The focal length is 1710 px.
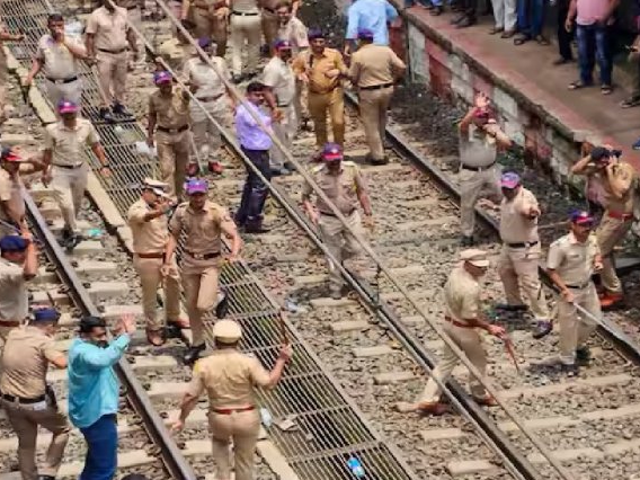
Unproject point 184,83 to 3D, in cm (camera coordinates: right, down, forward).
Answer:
(-147, -168, 1848)

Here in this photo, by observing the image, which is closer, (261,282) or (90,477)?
(90,477)

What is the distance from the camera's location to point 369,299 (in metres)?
16.5

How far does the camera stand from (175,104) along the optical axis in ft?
57.5

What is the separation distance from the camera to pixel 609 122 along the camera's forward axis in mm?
18960

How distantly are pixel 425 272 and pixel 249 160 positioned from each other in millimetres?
2142

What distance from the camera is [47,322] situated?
12.5m

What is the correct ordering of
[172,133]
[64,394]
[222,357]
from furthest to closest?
1. [172,133]
2. [64,394]
3. [222,357]

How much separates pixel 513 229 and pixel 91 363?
16.7 ft

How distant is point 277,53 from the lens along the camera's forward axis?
62.0ft

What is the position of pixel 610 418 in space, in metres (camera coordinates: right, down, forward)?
(2.47, 1.52, 14.66)

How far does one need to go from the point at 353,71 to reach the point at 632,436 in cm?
632

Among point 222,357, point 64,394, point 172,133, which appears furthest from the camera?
point 172,133

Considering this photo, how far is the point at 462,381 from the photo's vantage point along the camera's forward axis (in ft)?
49.7

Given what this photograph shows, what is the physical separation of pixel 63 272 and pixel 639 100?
712 centimetres

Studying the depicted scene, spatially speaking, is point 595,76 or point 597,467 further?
point 595,76

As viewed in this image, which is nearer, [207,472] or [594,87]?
[207,472]

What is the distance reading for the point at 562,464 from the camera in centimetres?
1396

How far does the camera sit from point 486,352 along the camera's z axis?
15596 mm

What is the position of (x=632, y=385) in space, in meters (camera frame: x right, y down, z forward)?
(2.76, 1.29, 15.18)

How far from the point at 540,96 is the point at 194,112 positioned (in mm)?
4008

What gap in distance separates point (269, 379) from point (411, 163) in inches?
311

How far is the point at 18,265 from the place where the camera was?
1361 centimetres
